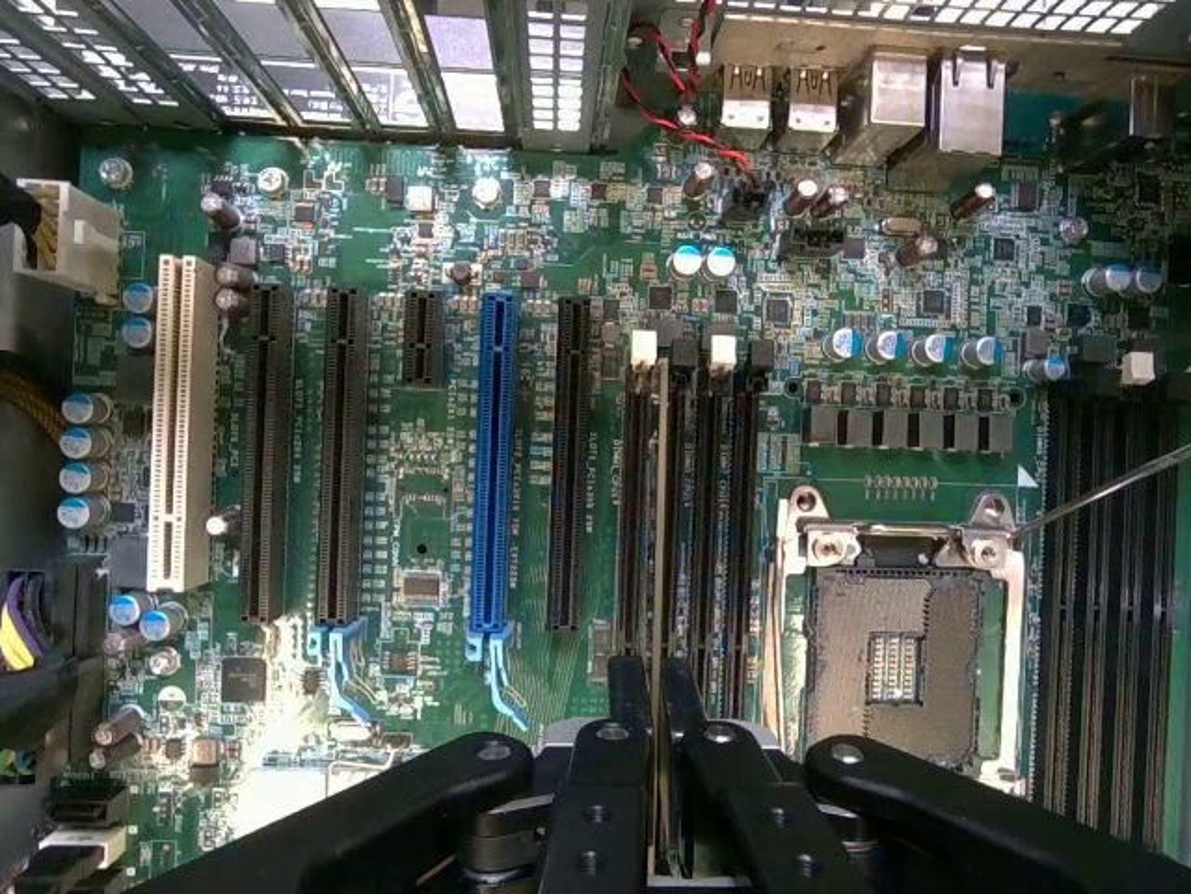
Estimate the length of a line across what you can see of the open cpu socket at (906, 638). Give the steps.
Real span ≈ 6.7 cm
Edge pixels: (796, 638), (1020, 640)
Apparent span = √((1020 − 796)² + (640 − 638)²) = 224 px
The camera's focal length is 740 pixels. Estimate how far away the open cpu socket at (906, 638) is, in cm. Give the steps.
Depth = focal length × real span ÷ apparent span = 740 × 6.7 ÷ 224 = 22.1 cm
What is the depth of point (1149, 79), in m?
0.19
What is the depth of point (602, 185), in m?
0.20
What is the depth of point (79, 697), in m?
0.19
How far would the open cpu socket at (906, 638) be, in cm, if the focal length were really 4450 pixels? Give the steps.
Depth = focal length × real span ÷ apparent span = 4450 × 6.7 ÷ 224 = 133.1 cm
